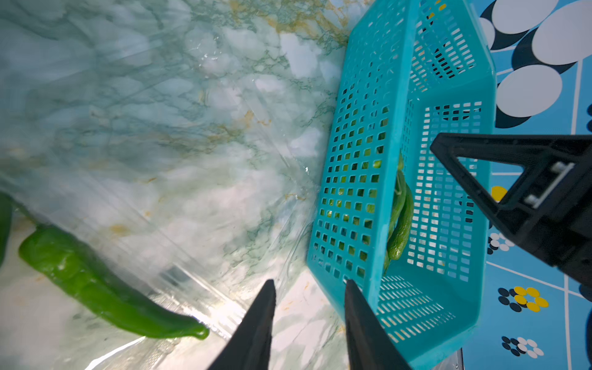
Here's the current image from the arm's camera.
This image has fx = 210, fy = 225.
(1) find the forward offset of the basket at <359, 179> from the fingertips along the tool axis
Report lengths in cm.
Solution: The basket at <359, 179>: 8.4 cm.
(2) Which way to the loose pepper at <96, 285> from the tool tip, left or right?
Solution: Hmm, left.
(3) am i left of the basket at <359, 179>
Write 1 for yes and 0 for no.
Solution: 1
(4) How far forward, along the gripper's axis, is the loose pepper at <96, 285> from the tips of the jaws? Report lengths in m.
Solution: Something like 0.012 m.
